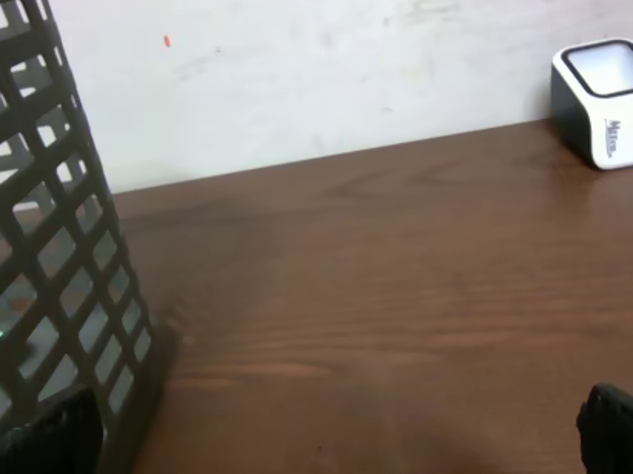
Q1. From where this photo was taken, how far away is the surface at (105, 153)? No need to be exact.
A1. About 63 centimeters from the camera.

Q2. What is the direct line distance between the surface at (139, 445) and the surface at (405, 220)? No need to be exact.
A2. My estimate is 28 centimeters.

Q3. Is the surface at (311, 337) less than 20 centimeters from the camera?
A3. no

